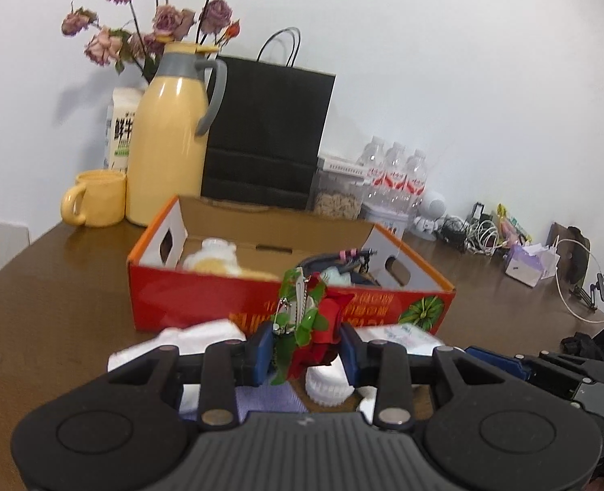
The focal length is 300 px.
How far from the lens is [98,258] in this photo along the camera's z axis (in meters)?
0.33

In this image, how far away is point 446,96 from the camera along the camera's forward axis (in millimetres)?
695

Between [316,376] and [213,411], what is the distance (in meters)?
0.16

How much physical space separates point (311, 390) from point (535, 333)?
43.1 centimetres

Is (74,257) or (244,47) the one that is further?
(244,47)

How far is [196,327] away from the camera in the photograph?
241 mm

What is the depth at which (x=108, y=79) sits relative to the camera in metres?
0.55

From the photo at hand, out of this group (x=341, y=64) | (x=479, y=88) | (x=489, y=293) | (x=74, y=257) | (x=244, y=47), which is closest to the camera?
(x=74, y=257)

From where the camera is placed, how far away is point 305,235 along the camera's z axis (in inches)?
18.84

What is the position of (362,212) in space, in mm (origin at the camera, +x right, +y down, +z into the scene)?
(140, -76, 692)

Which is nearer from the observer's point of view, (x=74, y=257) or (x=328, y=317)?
(x=328, y=317)

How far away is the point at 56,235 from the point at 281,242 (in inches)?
14.48

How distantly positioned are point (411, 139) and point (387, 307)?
60.5 cm

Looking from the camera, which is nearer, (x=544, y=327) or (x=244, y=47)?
(x=544, y=327)

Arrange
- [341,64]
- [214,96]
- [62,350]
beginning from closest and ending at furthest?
1. [62,350]
2. [214,96]
3. [341,64]

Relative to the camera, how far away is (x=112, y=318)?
24.5cm

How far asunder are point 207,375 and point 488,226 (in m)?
0.93

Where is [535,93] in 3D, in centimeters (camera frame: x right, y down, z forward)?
(80.0, -53.3, 71.1)

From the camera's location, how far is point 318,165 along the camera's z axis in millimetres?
604

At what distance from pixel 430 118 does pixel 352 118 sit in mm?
227

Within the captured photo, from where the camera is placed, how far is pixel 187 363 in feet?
0.30

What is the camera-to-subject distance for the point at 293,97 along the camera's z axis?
1.825 feet

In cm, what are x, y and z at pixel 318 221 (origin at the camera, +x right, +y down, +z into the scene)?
(2.6, -3.7, 47.3)
